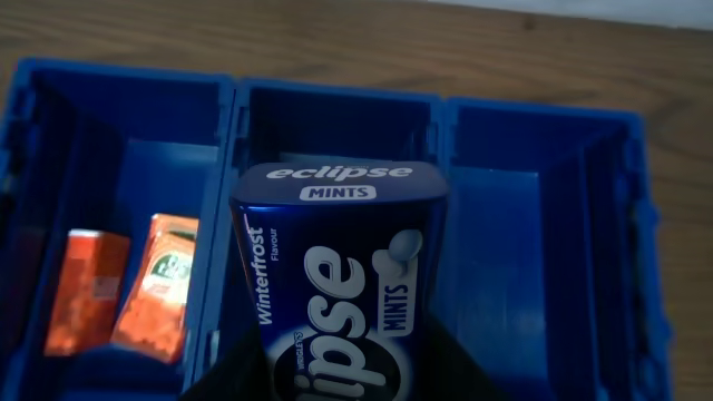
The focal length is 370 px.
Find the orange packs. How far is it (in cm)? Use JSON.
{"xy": [157, 283], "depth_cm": 20.7}
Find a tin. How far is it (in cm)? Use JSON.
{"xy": [340, 256], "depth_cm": 6.4}
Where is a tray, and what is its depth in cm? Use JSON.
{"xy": [652, 224], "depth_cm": 17.3}
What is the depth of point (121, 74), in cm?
18.1
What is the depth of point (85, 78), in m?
0.18
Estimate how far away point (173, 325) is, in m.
0.20
